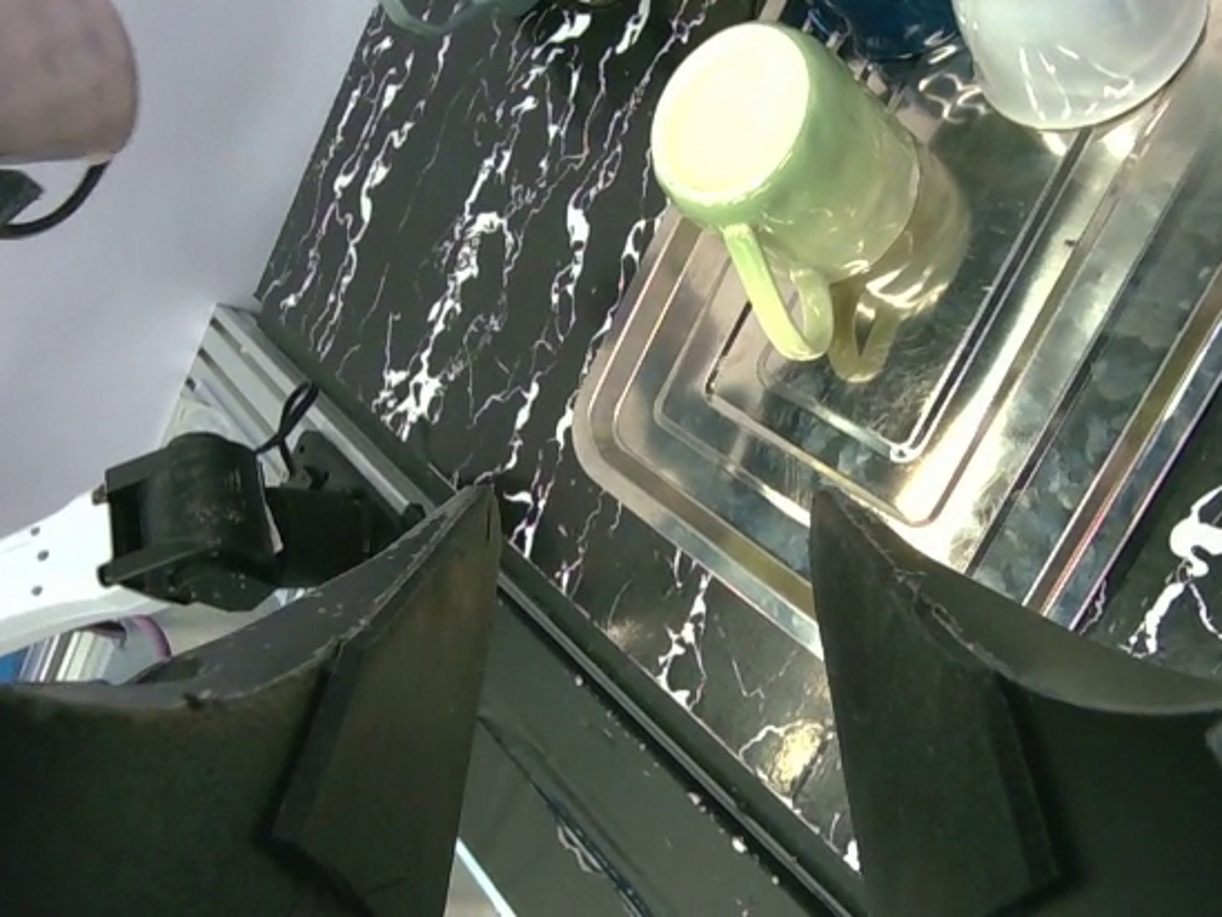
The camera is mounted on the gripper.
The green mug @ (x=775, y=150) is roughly 8.2cm across.
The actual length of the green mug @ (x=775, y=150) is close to 11.6cm.
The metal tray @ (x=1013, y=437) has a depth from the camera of 33.5cm.
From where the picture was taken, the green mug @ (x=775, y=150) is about 31.5cm away.
